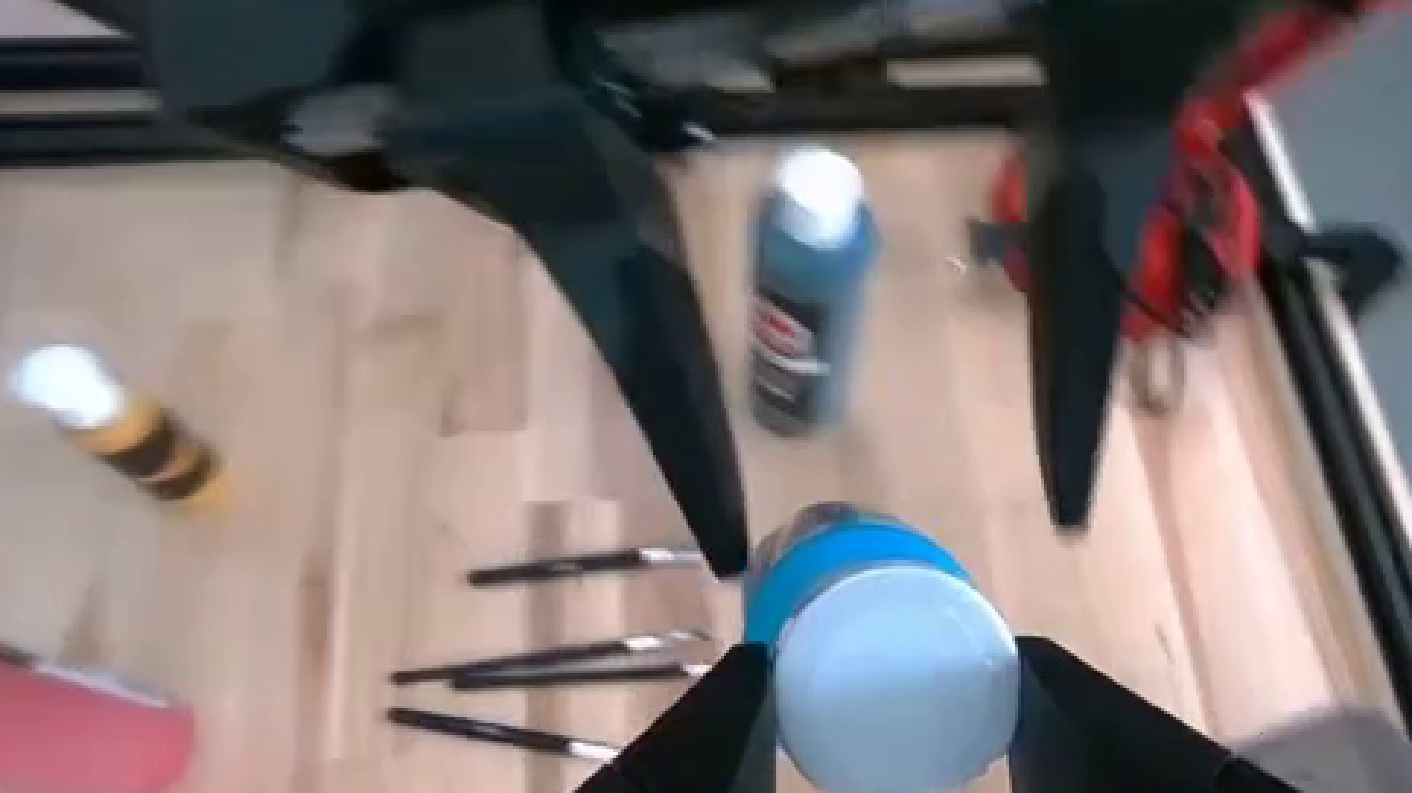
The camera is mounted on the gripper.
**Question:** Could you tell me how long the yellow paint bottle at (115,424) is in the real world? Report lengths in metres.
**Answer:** about 0.101 m

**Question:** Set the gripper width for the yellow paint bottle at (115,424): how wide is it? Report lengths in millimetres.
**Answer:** about 30 mm

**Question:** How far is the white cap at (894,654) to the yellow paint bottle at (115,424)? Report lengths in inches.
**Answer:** about 16.1 in

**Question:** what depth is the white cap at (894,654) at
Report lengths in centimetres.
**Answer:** about 10.1 cm

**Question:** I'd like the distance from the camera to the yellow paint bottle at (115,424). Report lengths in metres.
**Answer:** about 0.381 m

